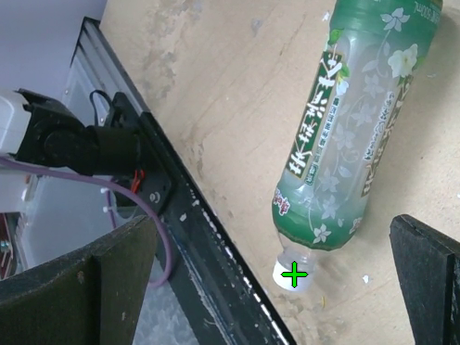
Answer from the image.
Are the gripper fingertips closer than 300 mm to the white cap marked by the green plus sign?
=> Yes
